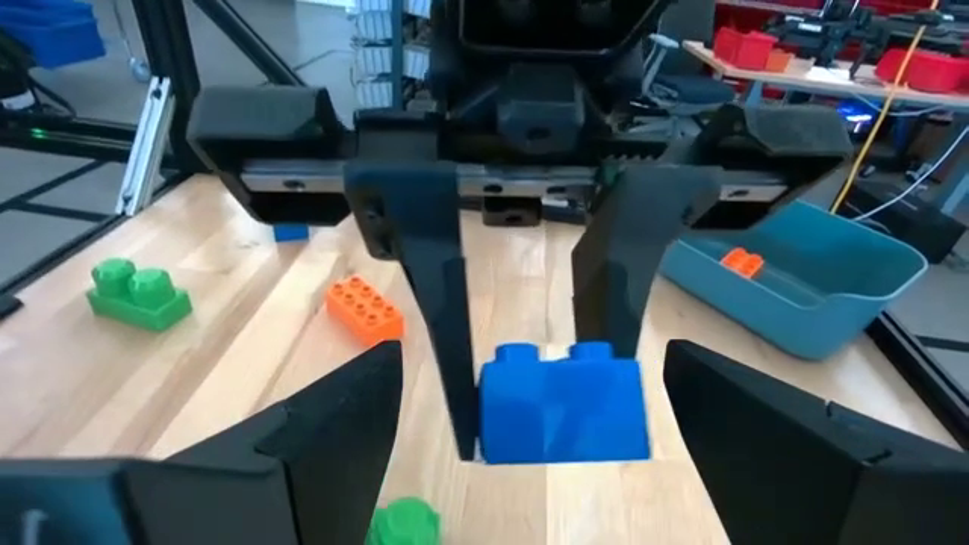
To push the orange block at 358,308 away from the green block at 137,297, should I put my hand on the left or right side of the orange block at 358,308, as seen from the camera?
Left
Looking through the camera, which side of the green block at 137,297 does the blue block at 563,409 not sit on, right or left?
Left
Which of the orange block at 358,308 or the blue block at 563,409 does not have the other one to its right, from the camera's view?
The blue block
Leaving out the nearer of the blue block at 563,409 and the orange block at 358,308 to the camera, is the orange block at 358,308 the one left?
Yes
